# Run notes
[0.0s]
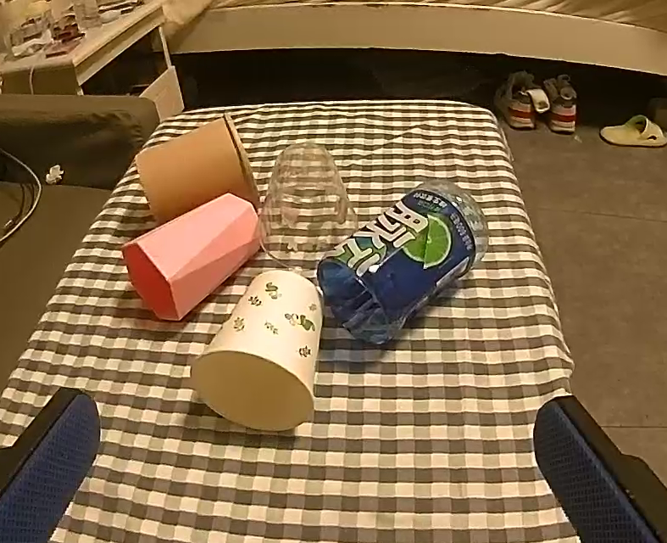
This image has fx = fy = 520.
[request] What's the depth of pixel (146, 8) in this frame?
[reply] 1.207 m
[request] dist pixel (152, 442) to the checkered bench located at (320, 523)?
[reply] 0.117 m
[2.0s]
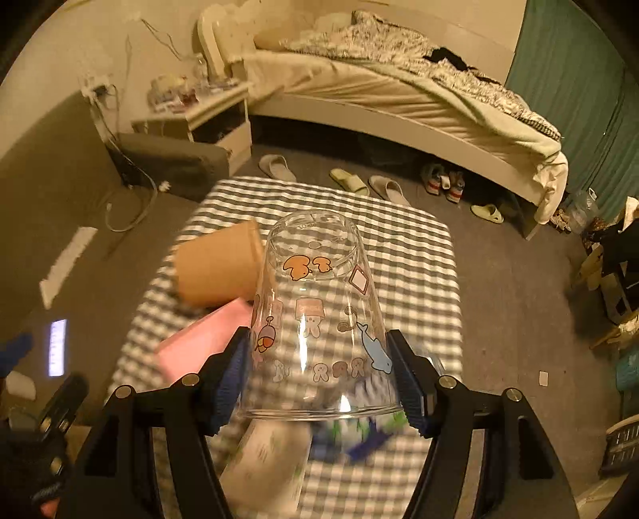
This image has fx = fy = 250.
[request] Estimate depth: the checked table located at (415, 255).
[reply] 0.325 m
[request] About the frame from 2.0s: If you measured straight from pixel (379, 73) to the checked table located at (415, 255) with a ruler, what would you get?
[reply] 1.034 m
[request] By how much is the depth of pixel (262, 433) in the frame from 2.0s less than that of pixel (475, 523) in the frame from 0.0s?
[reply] 0.101 m
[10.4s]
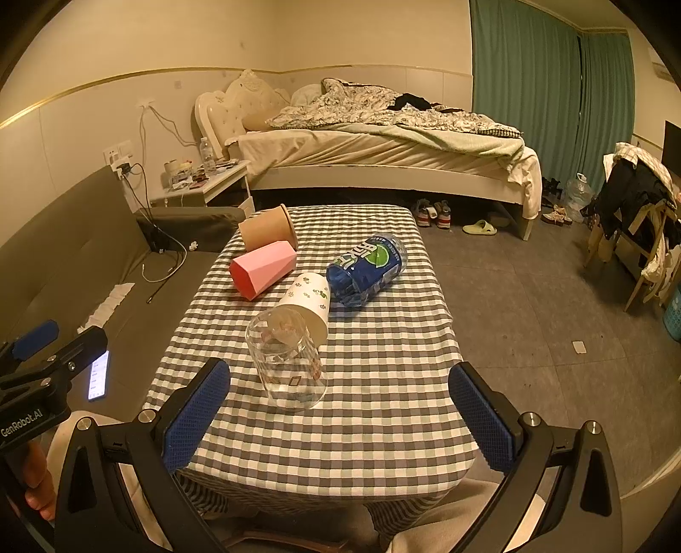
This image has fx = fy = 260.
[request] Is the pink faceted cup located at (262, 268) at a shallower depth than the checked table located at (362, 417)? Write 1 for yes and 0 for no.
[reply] 0
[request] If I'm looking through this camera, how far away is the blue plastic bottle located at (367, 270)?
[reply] 0.336 m
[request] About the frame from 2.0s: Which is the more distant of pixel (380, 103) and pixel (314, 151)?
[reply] pixel (314, 151)
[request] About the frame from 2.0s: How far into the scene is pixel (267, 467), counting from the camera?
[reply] 0.133 m
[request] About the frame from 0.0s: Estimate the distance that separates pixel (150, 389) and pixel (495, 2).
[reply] 1.328 m
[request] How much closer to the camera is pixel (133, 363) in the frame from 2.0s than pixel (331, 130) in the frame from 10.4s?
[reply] 1.106 m
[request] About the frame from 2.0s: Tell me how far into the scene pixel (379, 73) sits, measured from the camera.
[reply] 0.846 m
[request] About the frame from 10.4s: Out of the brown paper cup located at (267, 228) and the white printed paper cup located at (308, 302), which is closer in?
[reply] the white printed paper cup
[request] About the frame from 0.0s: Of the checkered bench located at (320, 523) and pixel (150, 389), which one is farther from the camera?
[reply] pixel (150, 389)
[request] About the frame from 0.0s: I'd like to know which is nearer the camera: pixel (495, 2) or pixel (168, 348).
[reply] pixel (168, 348)
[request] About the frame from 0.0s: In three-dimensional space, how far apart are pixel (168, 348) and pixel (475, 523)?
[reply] 0.234 m
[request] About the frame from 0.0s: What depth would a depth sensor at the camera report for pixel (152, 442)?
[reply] 0.303 m
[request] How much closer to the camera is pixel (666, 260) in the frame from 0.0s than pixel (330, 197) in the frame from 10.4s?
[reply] 0.727 m
